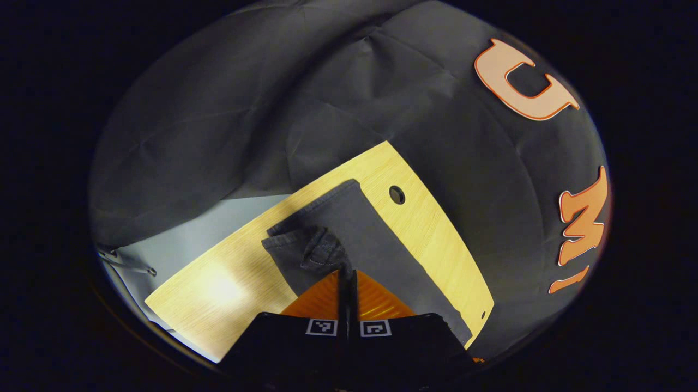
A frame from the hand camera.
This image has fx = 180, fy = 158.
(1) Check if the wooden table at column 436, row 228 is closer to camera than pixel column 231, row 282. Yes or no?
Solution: No.
